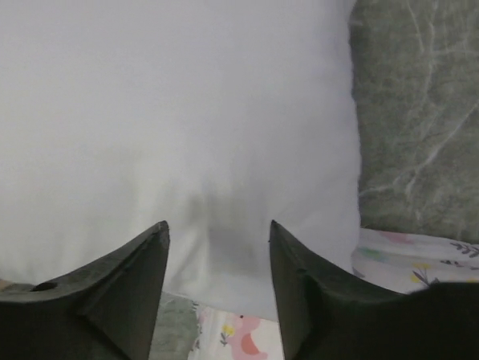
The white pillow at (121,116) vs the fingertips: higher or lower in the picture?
higher
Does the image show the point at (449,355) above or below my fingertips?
below
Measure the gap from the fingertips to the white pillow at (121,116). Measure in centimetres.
8.1 cm
